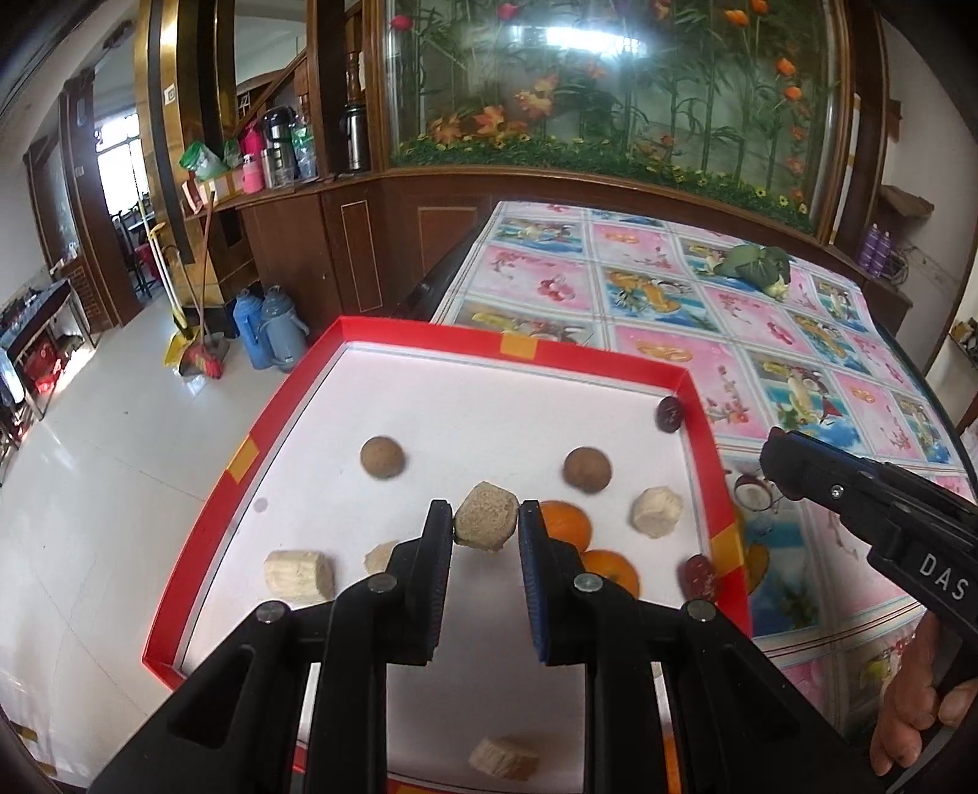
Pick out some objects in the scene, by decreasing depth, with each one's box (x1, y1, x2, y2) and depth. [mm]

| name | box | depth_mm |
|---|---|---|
| blue thermos | [260, 286, 309, 372] | 1379 |
| blue thermos | [232, 290, 274, 370] | 1322 |
| pink bottle | [243, 154, 265, 194] | 1164 |
| pink bottle | [241, 124, 265, 161] | 1137 |
| silver thermos | [343, 104, 370, 172] | 1107 |
| red and white tray | [144, 318, 749, 792] | 229 |
| round brown nut | [360, 436, 406, 479] | 189 |
| round brown nut | [563, 447, 612, 494] | 188 |
| orange fruit | [540, 501, 592, 554] | 157 |
| orange fruit | [581, 550, 640, 598] | 140 |

